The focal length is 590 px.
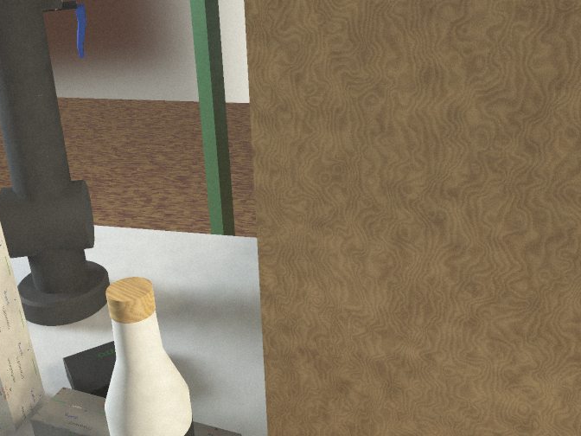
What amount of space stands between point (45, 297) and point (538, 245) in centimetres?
63.0

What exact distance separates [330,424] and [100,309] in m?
0.464

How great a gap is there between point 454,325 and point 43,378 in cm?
50.4

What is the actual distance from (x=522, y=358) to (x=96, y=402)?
1.347 ft

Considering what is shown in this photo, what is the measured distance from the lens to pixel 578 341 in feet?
1.007

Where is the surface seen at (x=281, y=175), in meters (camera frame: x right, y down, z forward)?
(-0.005, -0.025, 0.346)

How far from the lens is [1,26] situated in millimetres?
649

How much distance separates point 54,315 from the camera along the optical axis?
738 millimetres

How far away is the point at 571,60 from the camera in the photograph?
25.7 centimetres

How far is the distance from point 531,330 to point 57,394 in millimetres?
459

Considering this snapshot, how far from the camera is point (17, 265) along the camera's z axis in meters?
0.894

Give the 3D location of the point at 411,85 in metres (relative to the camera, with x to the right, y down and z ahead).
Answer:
(0.060, -0.065, 0.291)

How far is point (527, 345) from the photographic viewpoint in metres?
0.321

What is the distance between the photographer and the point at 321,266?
1.179 ft

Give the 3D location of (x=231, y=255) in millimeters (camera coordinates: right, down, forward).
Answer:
(-90, 57, 904)

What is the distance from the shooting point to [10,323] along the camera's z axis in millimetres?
572

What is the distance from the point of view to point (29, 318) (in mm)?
749
